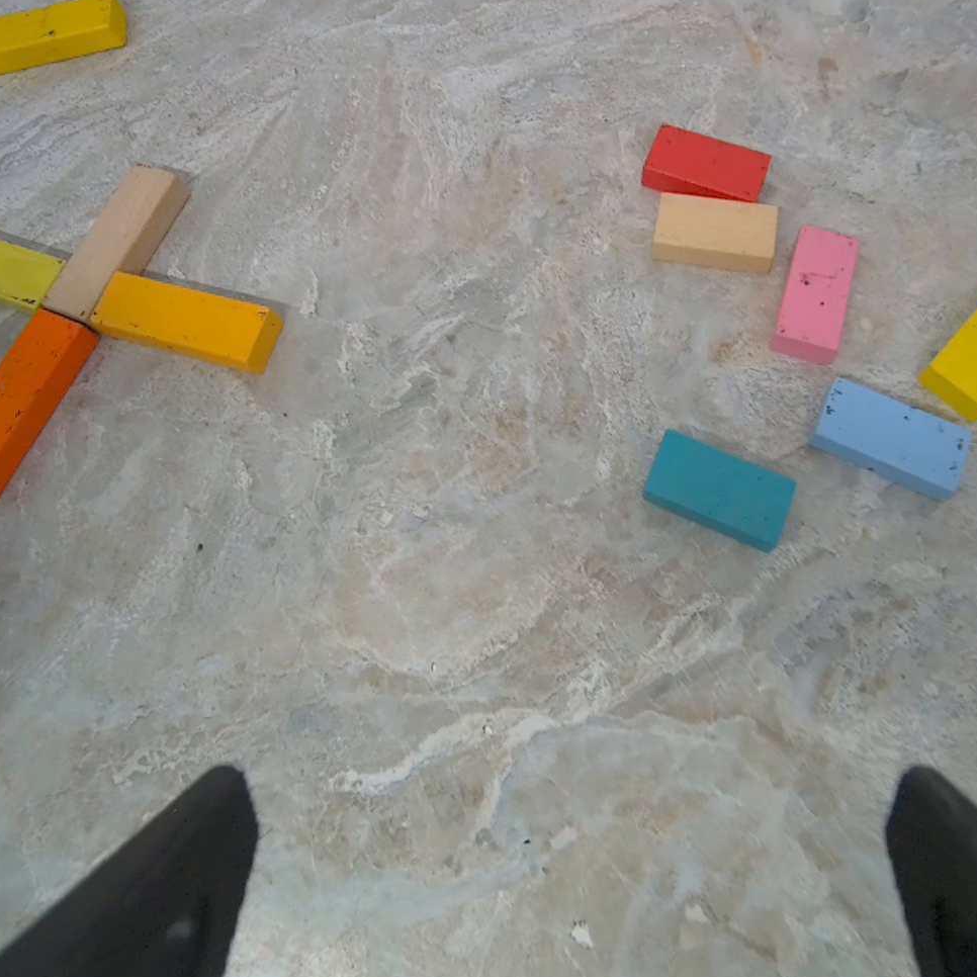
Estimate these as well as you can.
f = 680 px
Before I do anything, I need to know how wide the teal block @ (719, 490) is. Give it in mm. 31 millimeters
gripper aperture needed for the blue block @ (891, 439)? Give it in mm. 32 millimeters
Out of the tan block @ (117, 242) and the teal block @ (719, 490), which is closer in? the teal block
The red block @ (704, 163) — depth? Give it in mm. 356 millimeters
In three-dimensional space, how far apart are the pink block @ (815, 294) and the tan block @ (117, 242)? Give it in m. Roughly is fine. 0.36 meters
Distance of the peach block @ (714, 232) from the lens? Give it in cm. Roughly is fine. 34 centimeters
